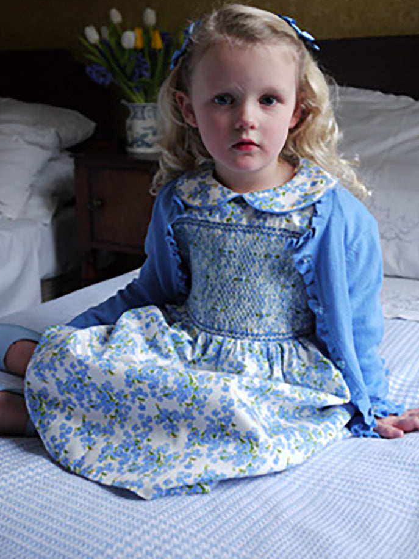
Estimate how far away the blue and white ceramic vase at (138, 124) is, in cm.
239.1
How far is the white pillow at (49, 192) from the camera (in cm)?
250.2
